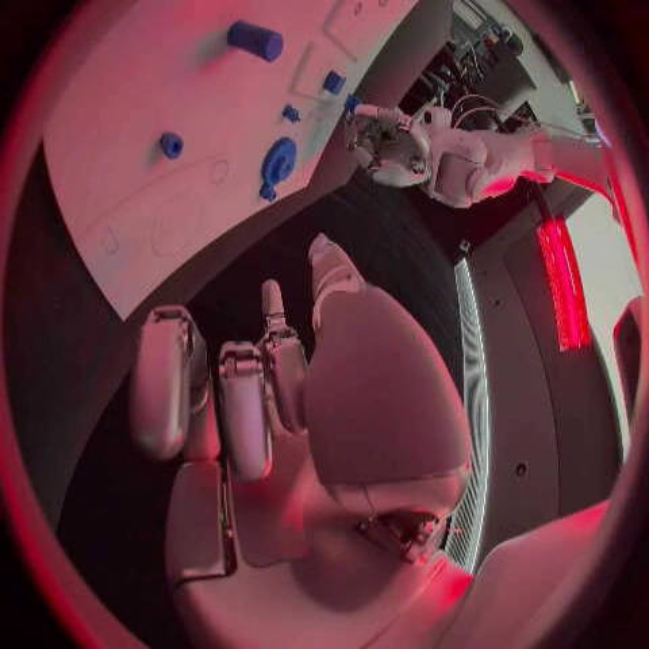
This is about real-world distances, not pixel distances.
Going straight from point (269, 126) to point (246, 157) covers 40mm.
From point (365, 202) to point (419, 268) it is 681mm.
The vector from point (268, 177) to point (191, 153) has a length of 124mm.
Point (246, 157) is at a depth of 165mm.
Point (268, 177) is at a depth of 211mm.
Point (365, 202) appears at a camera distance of 1387mm.
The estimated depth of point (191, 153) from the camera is 102mm.
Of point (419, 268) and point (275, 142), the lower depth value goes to point (275, 142).
